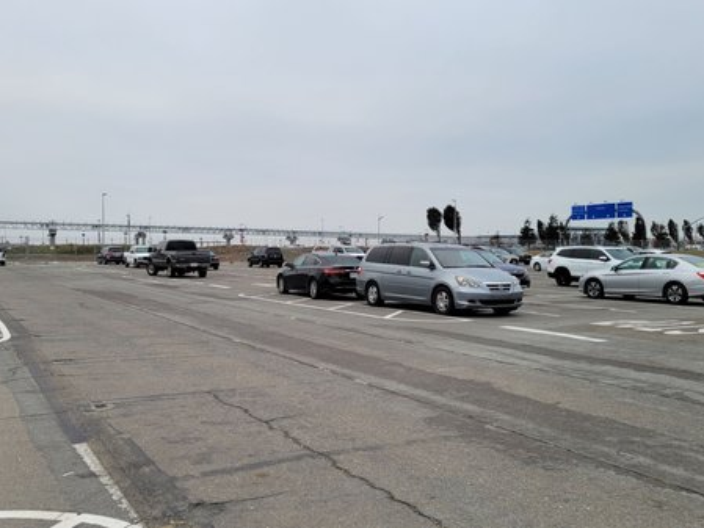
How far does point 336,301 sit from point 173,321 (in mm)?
7097

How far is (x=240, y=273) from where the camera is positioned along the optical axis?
140 feet

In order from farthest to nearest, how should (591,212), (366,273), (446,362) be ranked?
(591,212), (366,273), (446,362)

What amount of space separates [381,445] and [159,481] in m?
1.79

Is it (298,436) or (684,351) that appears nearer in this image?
(298,436)

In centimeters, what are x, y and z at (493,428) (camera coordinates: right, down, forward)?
(123, 144, 644)

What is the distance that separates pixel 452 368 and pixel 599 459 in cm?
406

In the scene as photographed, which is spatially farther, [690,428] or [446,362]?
[446,362]

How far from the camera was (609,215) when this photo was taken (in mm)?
76049

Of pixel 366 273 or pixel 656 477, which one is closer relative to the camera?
pixel 656 477

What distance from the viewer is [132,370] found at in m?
9.34

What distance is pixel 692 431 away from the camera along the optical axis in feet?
20.9

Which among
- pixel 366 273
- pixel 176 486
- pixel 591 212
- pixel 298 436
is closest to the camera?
pixel 176 486

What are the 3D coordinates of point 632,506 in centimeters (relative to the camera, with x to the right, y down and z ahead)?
(171, 148, 452)

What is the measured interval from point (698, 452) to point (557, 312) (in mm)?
12856

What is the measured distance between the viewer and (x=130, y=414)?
6.90m

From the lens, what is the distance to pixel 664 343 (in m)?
12.4

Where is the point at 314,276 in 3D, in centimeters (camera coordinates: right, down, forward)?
(-116, 39, 2251)

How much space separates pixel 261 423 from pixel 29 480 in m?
2.11

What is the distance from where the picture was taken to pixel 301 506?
14.7 feet

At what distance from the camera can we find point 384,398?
7664 millimetres

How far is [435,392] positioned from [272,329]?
6416mm

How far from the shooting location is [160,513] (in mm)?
4346
